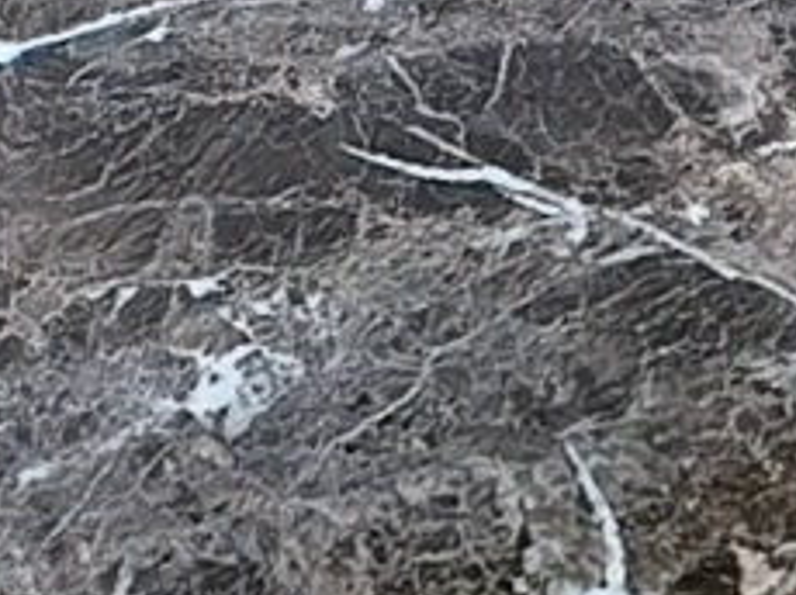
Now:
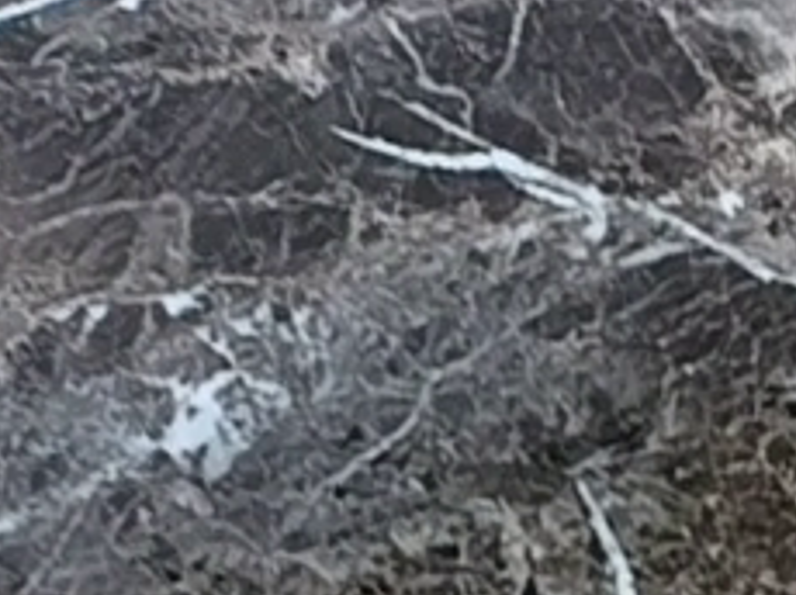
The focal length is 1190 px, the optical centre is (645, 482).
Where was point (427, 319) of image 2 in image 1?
[427, 305]
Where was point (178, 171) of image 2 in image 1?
[201, 177]
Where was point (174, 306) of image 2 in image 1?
[198, 289]
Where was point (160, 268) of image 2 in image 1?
[186, 257]
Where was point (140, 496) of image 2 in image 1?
[165, 449]
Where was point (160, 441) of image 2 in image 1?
[185, 402]
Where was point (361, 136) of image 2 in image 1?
[366, 152]
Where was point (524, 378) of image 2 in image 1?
[515, 356]
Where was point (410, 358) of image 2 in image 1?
[412, 336]
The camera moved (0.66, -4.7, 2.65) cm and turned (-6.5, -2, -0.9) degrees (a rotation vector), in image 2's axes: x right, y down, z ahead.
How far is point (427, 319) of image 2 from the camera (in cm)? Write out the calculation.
Same point in image 1: (427, 305)
Lens distortion: small
Corrected for the turn = (427, 305) rotated by (6.5, 2, 0.9) degrees = (469, 162)
Parallax in y = 162 - 319 = -157 px
Pixels from centre = 162 - 482 = -320 px
Depth = (focal length * move down - pixels from centre * move ahead) / parallax = (1190 * (-4.7) - (-320) * 2.65) / (-157) = (-5593 - (-848)) / (-157) = -4745 / (-157) = 30.2 cm
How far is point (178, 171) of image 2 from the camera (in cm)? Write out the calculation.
Same point in image 1: (201, 177)
Lens distortion: too large to triangulate
Estimated depth ≈ 30.3 cm
